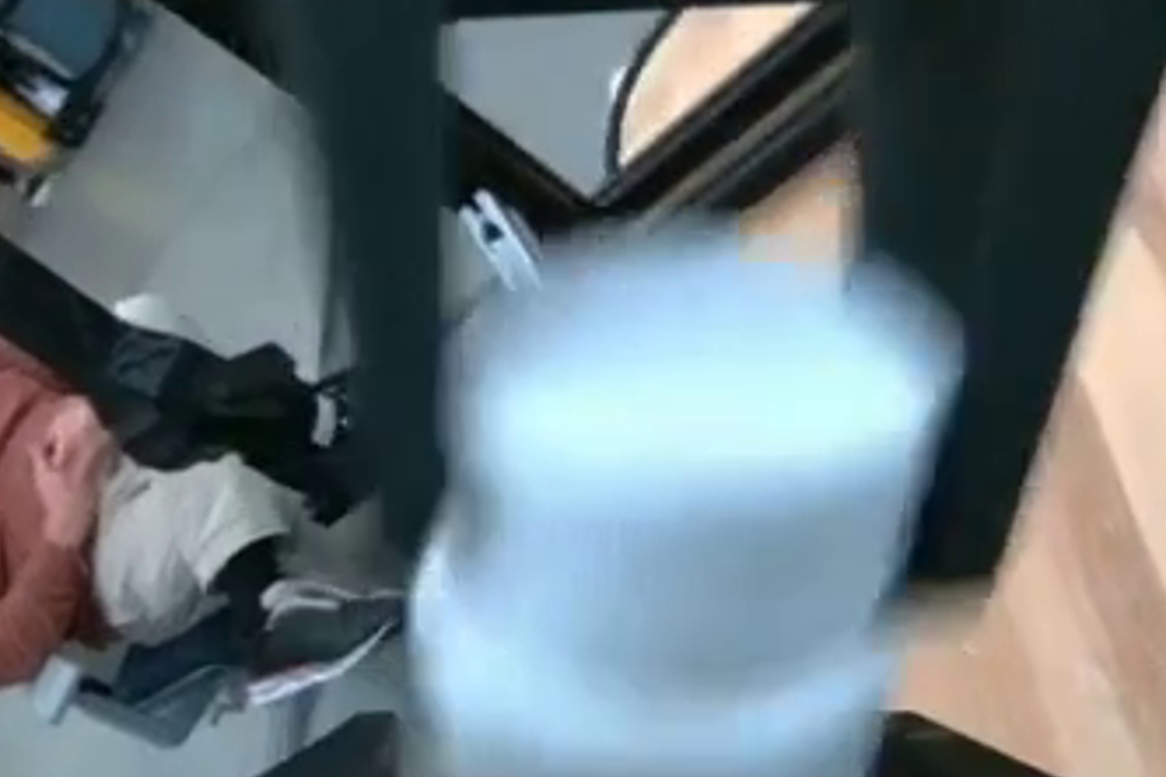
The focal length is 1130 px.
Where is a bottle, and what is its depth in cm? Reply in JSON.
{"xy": [698, 397], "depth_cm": 7.2}
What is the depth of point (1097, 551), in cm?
36.6
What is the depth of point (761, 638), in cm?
7.3
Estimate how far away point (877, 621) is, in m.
0.08
